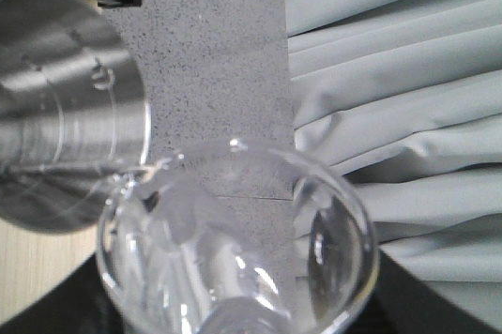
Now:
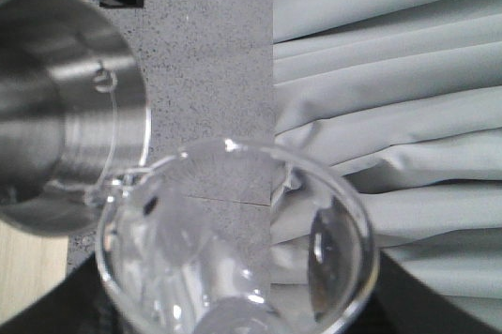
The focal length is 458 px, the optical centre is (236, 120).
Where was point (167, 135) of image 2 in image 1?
[187, 135]
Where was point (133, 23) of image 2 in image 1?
[147, 26]
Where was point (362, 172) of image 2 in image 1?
[386, 161]
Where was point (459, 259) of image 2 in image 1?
[490, 244]
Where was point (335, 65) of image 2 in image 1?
[351, 55]
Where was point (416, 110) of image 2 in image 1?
[436, 95]
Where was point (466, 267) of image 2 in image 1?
[498, 252]
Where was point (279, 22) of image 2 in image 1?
[291, 16]
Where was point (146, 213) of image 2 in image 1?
moved
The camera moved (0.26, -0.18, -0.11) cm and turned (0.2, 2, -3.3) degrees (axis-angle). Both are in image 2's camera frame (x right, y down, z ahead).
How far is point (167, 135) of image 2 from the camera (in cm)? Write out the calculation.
In image 1: (187, 135)
Lens distortion: small
With the camera's turn undone = (187, 135) rotated by (-0.2, -2, 3.3) degrees = (170, 133)
Parallax in x = 170 - 167 = 3 px, too small to triangulate
Depth ≈ 35.6 cm
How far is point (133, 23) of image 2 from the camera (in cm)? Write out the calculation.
In image 1: (147, 26)
Lens distortion: small
With the camera's turn undone = (147, 26) rotated by (-0.2, -2, 3.3) degrees = (136, 22)
Parallax in x = 136 - 133 = 3 px, too small to triangulate
Depth ≈ 33.3 cm
